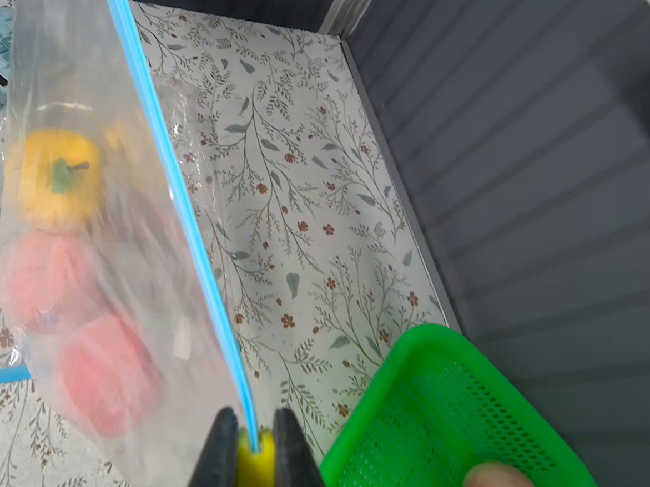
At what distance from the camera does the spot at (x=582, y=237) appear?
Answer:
Around 45.7 centimetres.
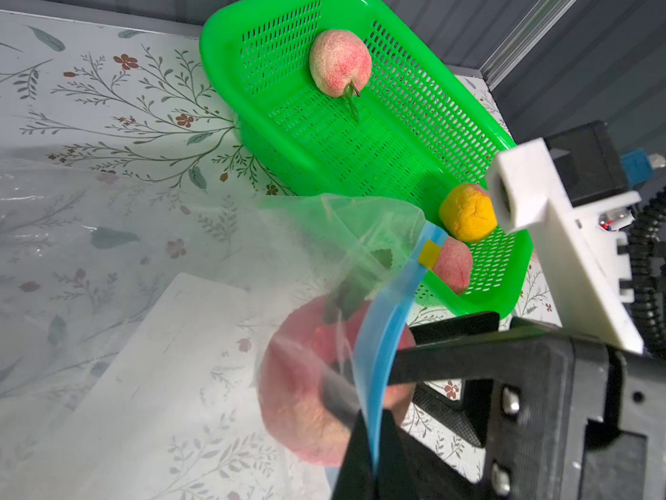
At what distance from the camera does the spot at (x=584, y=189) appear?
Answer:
Around 10.0 centimetres.
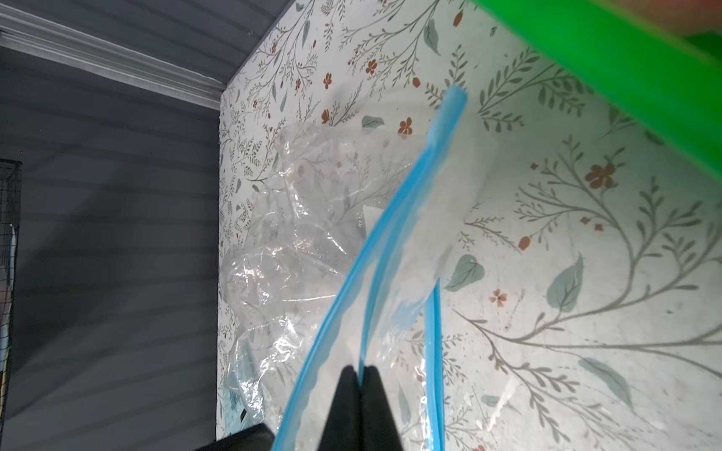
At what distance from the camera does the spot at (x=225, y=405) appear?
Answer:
Around 54.3 centimetres.
